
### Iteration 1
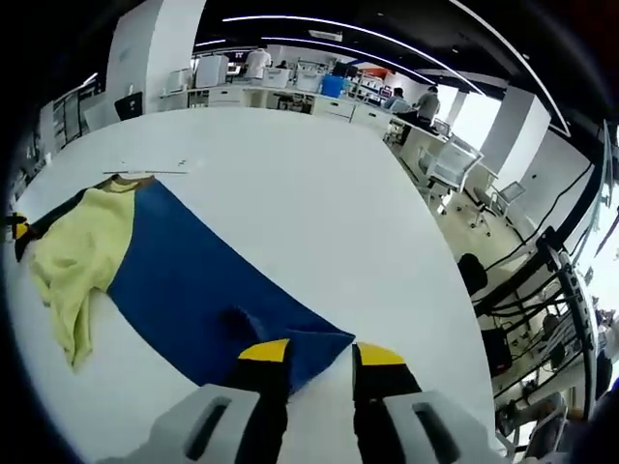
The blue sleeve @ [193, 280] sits 6.5 inches from the camera.
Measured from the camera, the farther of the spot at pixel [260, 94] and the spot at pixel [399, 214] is the spot at pixel [260, 94].
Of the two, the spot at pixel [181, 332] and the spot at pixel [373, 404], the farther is the spot at pixel [181, 332].

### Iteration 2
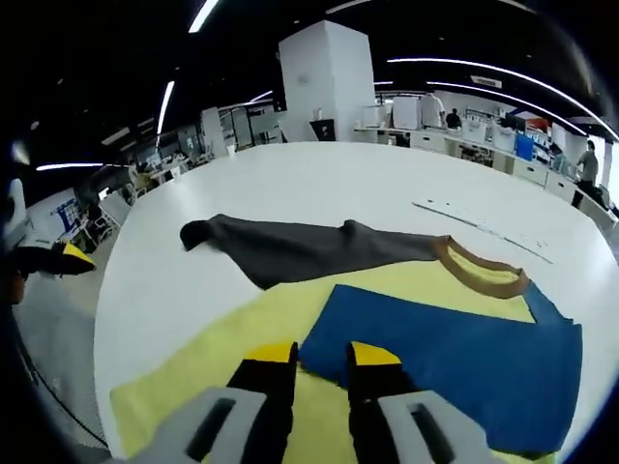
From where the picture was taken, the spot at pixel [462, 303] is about 6.0 inches away.
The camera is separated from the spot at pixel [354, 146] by 35.6 inches.
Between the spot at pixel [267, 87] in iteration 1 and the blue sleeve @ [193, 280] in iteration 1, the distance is 85.7 inches.
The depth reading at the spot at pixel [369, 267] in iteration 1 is 9.0 inches.

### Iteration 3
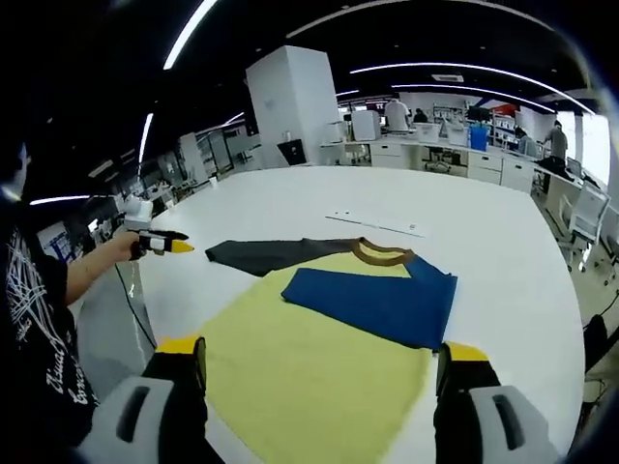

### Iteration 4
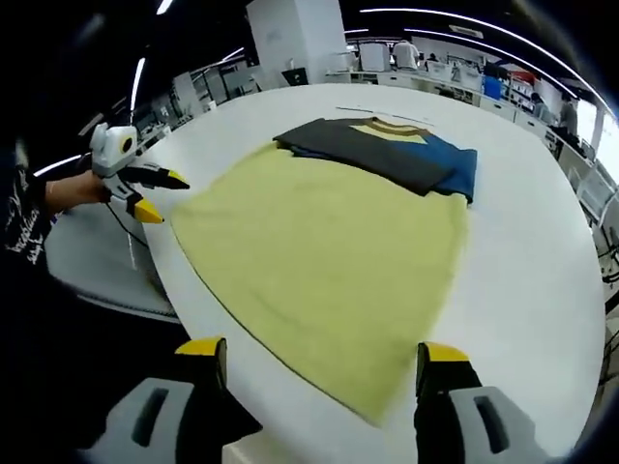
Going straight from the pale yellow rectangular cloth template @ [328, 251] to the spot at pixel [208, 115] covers 57.8 inches.
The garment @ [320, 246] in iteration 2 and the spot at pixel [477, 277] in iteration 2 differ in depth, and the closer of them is the spot at pixel [477, 277] in iteration 2.
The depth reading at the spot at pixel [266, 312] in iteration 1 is 6.5 inches.
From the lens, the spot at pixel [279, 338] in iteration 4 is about 5.3 inches away.
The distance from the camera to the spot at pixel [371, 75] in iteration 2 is 88.7 inches.
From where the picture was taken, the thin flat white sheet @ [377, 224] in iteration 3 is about 20.6 inches away.
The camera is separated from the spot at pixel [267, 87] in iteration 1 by 60.2 inches.
